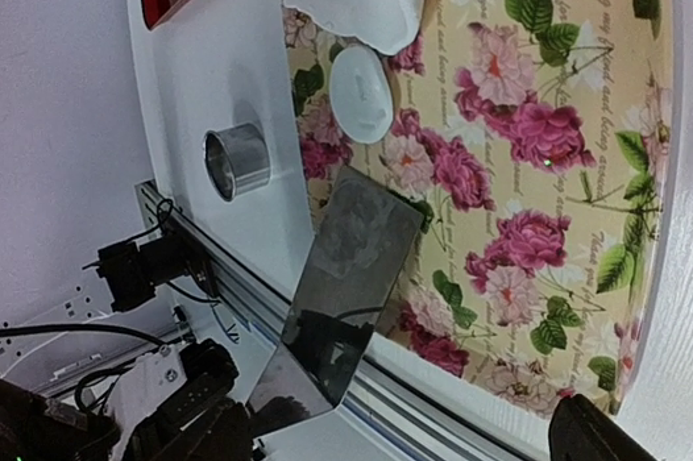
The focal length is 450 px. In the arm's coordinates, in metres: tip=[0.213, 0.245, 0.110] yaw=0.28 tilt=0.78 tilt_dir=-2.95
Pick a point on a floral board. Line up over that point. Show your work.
Floral board: pixel (526, 142)
Spot straight below the gripper: (606, 244)
Error right in the picture ≈ -0.040 m
Error up in the picture ≈ 0.033 m
Picture right, in the arm's axes = (cos(yaw), sin(yaw)) = (cos(0.28), sin(0.28)) = (0.961, 0.276)
Picture up, in the arm's axes = (-sin(yaw), cos(yaw)) = (-0.276, 0.961)
Move = error right × picture right + error up × picture up = -0.040 × (0.961, 0.276) + 0.033 × (-0.276, 0.961) = (-0.048, 0.021) m
New position = tip + move = (0.213, 0.245) + (-0.048, 0.021) = (0.165, 0.266) m
Distance to move = √((-0.048)² + 0.021²) = 0.052 m
Lined up to begin with (within 0.02 m)? 0.052 ≥ 0.02, so no
